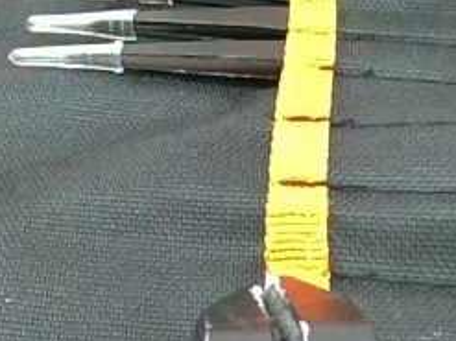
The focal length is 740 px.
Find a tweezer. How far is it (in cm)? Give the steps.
Location: (191, 23)
Edges: (26, 25), (287, 21)
Size in the image = sqrt((287 - 26)**2 + (25 - 21)**2) = 261 px
True size ~ 5.9 cm
Depth = focal length * true size / size in the image = 740 * 5.9 / 261 = 16.7 cm
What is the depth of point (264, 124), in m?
0.136
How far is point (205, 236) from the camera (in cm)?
12.1
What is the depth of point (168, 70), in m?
0.152
